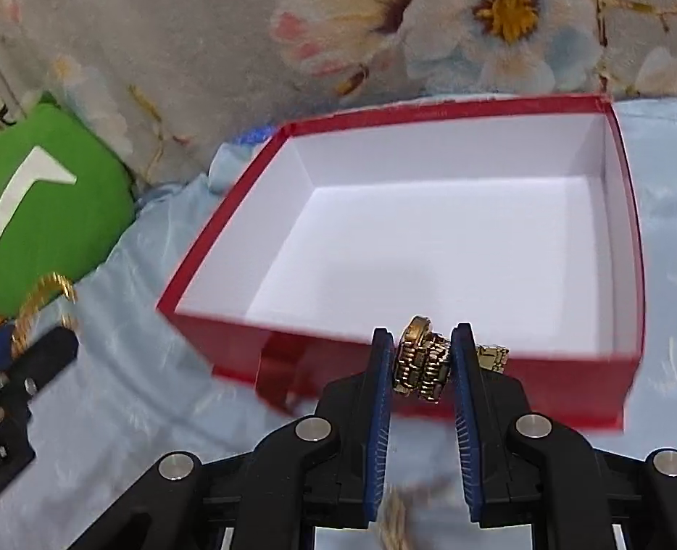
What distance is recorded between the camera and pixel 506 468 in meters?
0.064

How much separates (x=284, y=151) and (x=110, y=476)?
358mm

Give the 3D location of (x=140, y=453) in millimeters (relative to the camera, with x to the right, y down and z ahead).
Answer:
(-174, 152, 337)

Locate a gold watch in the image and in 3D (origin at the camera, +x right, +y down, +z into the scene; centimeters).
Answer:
(421, 361), at (2.1, 2.3, 11.6)

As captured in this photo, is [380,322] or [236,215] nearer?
[380,322]

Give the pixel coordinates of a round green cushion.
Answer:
(32, 209)

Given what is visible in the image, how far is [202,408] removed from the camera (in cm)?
35.5

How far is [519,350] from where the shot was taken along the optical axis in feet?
0.961

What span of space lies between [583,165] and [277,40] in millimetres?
353

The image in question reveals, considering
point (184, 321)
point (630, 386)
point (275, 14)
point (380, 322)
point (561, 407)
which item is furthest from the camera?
point (275, 14)

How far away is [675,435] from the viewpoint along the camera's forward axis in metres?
0.205

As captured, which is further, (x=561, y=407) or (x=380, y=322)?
(x=380, y=322)

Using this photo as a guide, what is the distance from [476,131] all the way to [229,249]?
0.248 metres

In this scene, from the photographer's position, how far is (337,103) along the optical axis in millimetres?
515

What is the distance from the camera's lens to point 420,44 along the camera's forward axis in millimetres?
429

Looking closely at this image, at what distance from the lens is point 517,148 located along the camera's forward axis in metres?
0.371

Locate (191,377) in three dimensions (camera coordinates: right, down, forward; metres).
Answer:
(-0.135, 0.093, 0.386)

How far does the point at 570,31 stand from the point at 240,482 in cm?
48.5

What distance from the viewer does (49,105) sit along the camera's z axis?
59.8 centimetres
